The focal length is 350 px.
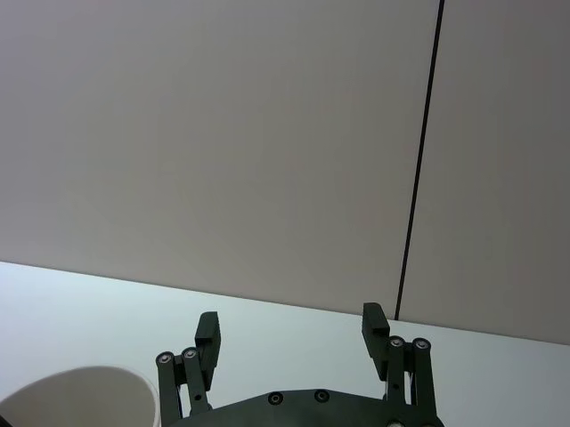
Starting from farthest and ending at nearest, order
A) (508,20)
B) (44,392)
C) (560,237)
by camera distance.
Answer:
(560,237) → (508,20) → (44,392)

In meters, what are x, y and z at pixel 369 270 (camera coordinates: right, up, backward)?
(0.101, -0.067, -0.412)

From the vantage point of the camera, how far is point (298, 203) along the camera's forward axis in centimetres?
40.6

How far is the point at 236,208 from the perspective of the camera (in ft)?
1.406

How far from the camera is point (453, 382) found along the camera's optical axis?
13.10 inches

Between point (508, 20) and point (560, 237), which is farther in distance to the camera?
point (560, 237)

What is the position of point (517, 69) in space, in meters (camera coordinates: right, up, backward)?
(0.209, 0.128, -0.309)

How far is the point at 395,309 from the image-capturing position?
419 mm

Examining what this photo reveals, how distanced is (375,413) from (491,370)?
0.328m

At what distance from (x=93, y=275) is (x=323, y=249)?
35.3cm

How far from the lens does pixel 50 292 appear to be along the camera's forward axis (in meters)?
0.481

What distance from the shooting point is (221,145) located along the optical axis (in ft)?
1.330

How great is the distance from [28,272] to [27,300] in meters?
0.080

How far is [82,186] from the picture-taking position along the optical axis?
0.475m

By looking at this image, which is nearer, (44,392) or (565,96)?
(44,392)

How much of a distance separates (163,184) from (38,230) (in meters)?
0.237

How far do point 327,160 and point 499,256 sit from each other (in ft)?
0.682

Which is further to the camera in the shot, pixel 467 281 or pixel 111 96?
pixel 111 96

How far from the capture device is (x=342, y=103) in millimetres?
356

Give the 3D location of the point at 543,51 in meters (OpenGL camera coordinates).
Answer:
(0.225, 0.140, -0.300)

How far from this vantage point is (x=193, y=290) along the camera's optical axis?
1.609ft

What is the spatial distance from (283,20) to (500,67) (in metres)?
0.206

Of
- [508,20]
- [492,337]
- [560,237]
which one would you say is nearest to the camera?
[508,20]
